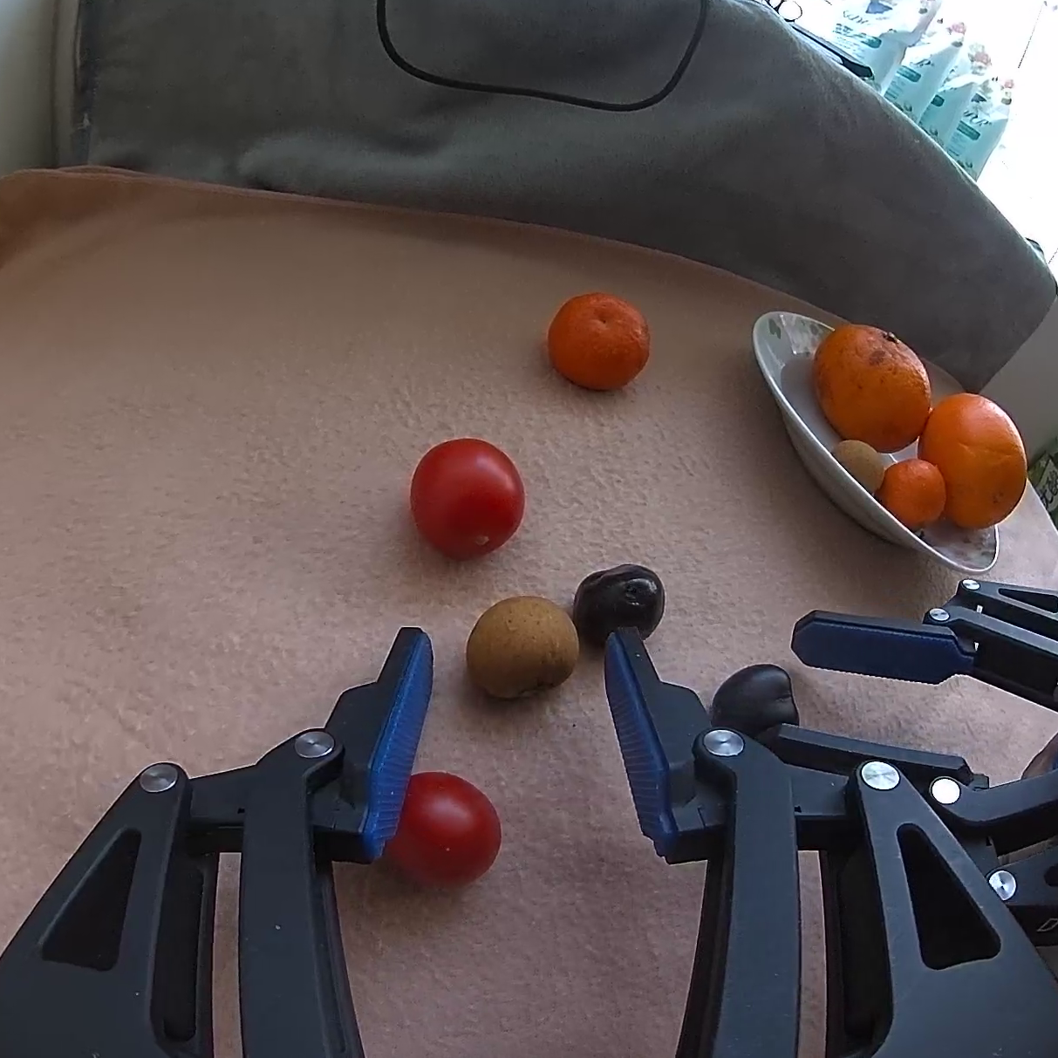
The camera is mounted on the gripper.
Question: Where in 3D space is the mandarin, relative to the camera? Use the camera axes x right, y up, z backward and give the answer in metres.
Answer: (0.029, 0.061, -0.195)

